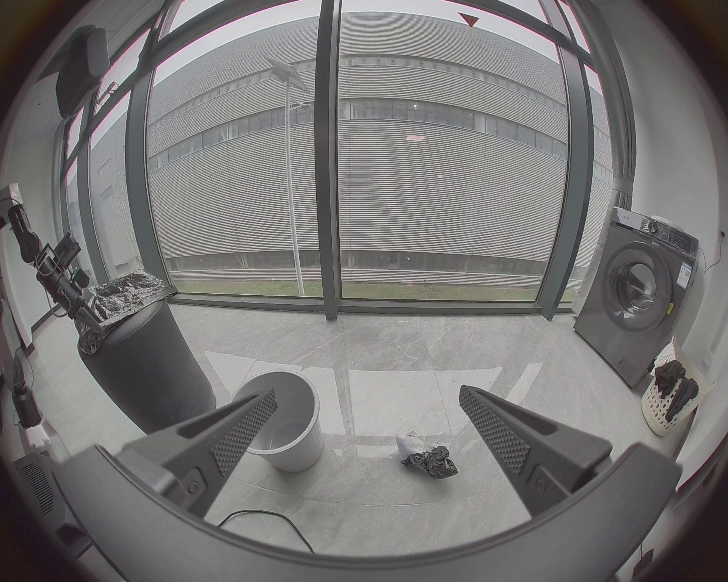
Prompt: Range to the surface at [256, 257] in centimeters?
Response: 108.5 centimeters.

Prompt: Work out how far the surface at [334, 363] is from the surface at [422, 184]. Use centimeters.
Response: 93.4 centimeters.

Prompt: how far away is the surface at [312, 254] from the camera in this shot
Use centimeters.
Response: 106.9 centimeters.

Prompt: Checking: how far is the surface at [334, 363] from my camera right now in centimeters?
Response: 80.5 centimeters.

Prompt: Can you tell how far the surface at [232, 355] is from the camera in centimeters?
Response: 80.9 centimeters.

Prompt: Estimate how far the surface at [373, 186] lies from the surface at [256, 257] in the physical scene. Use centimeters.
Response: 78.2 centimeters.

